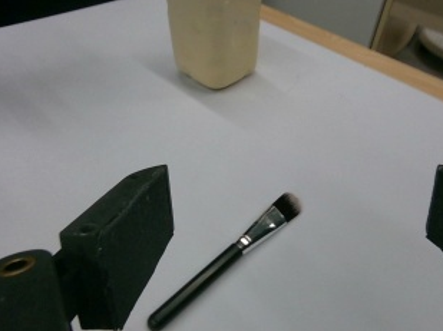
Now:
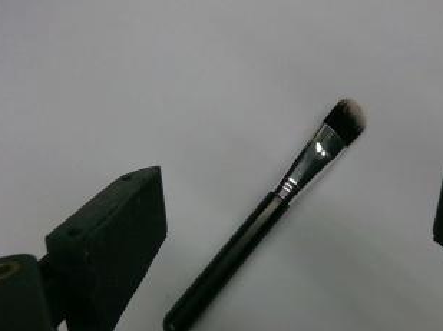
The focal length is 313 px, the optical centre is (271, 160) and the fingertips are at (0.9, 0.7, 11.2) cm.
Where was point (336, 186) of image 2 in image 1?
[279, 246]
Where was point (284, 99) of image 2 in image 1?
[248, 190]
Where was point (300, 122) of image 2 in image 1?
[255, 206]
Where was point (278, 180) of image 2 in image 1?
[238, 236]
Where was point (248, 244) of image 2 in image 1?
[211, 276]
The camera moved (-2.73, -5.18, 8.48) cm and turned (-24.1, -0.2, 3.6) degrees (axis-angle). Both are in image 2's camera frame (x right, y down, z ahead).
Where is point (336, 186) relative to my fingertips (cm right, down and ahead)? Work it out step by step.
In image 1: (279, 246)
Lens distortion: small
With the camera's turn undone = (279, 246) rotated by (24.1, 0.2, -3.6) degrees = (281, 111)
Shift in y = 111 - 186 = -75 px
Pixels from centre = 111 - 160 = -49 px
Depth = (focal length · move down - pixels from centre · move ahead) / shift = (313 · (-5.18) - (-49) · 8.48) / (-75) = (-1621.34 - (-415.52)) / (-75) = -1205.82 / (-75) = 16.1 cm
Right of the camera = (x - centre x) · depth / focal length = (336 - 271) · 16.1 / 313 = 3.3 cm
Down from the camera = (y - centre y) · depth / focal length = (186 - 160) · 16.1 / 313 = 1.3 cm
From the fingertips = (right, down, depth) - fingertips = (3.3, 1.3, 16.1) - (0.9, 0.7, 11.2) = (2.4, 0.6, 4.9) cm
Is that point where the fingertips would close? no
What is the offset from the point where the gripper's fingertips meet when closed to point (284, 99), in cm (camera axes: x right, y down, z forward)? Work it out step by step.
In image 1: (248, 190)
Lens distortion: small
With the camera's turn undone = (248, 190) rotated by (24.1, 0.2, -3.6) degrees = (246, 56)
Shift in y = 56 - 99 = -43 px
Pixels from centre = 56 - 160 = -104 px
Depth = (focal length · move down - pixels from centre · move ahead) / shift = (313 · (-5.18) - (-104) · 8.48) / (-43) = (-1621.34 - (-881.92)) / (-43) = -739.42 / (-43) = 17.2 cm
Right of the camera = (x - centre x) · depth / focal length = (284 - 271) · 17.2 / 313 = 0.7 cm
Down from the camera = (y - centre y) · depth / focal length = (99 - 160) · 17.2 / 313 = -3.4 cm
From the fingertips = (right, down, depth) - fingertips = (0.7, -3.4, 17.2) - (0.9, 0.7, 11.2) = (-0.2, -4.1, 6.0) cm
Is that point where the fingertips would close? no
